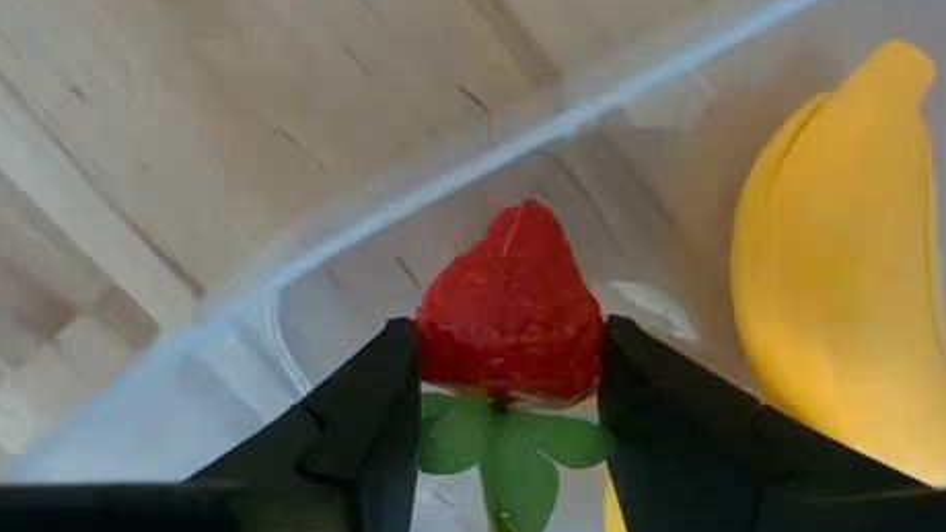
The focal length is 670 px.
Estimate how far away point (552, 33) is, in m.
0.122
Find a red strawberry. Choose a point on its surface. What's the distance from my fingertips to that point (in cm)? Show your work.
Where the fingertips would meet: at (521, 355), depth ≈ 11.0 cm
Red strawberry: at (511, 327), depth ≈ 9.5 cm
Ahead = object depth - fingertip depth = 9.5 - 11.0 = -1.5 cm
Right of the fingertips ≈ -0.3 cm
Down from the fingertips ≈ -0.6 cm
Straight-line distance = sqrt(ahead^2 + right^2 + down^2) = sqrt((-1.5)^2 + (-0.3)^2 + (-0.6)^2) = 1.6 cm
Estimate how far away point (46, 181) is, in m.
0.120
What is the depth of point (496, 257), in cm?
10.1
